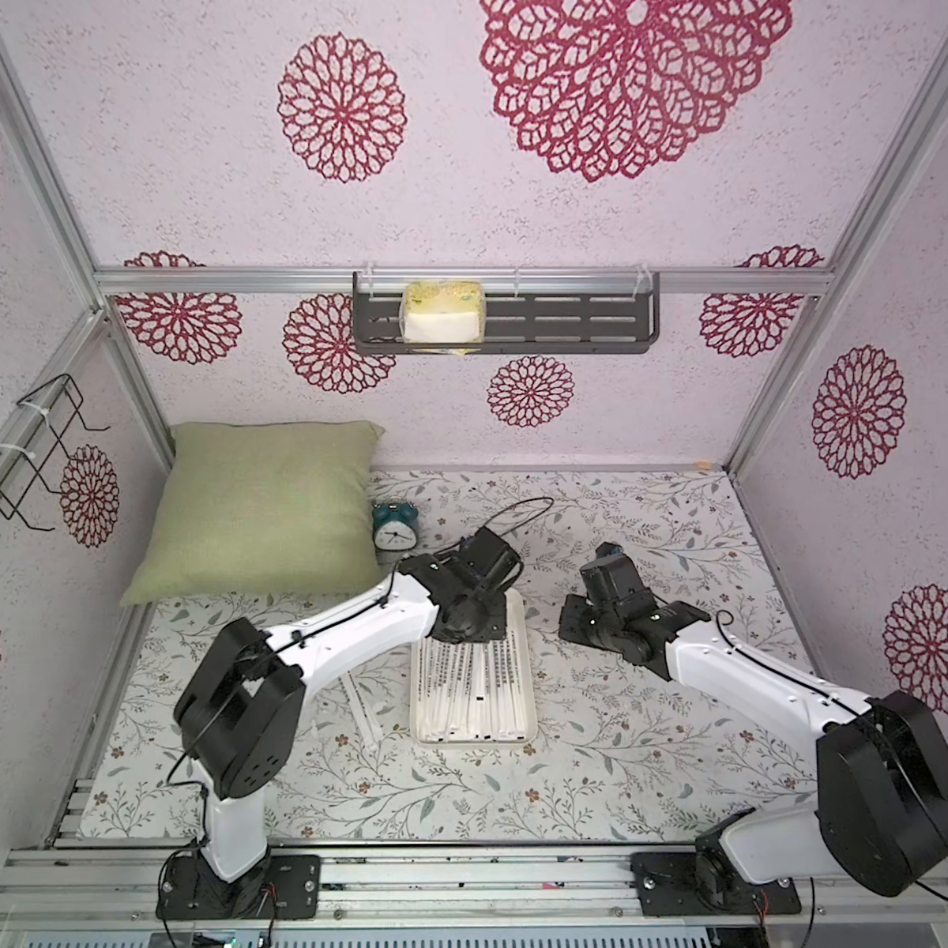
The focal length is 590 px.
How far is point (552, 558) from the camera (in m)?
1.10
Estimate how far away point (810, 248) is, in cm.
94.3
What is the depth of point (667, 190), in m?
0.87
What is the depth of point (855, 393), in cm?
94.4
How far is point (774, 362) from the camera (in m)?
1.09
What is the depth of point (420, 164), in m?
0.83
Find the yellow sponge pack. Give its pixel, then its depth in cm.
(439, 315), 92.3 cm
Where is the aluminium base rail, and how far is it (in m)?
(480, 895), 0.758 m
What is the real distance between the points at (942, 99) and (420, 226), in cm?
69.3
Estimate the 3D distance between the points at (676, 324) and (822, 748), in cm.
80.4
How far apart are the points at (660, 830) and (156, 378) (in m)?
1.12
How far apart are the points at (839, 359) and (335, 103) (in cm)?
87.8
